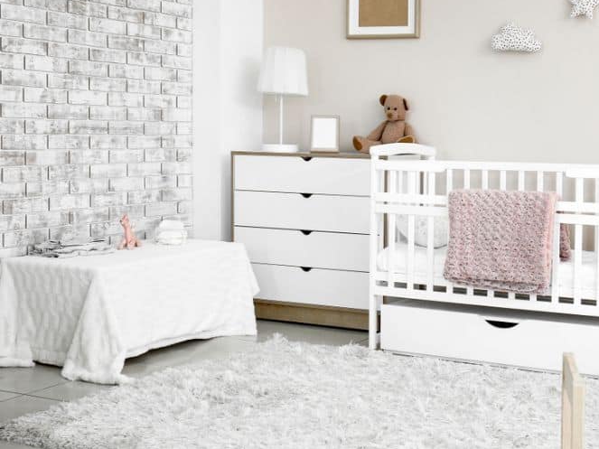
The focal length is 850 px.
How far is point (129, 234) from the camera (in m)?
3.684
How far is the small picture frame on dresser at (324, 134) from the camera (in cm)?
414.5
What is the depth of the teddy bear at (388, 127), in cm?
407.4
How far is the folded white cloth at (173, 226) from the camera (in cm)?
387.3
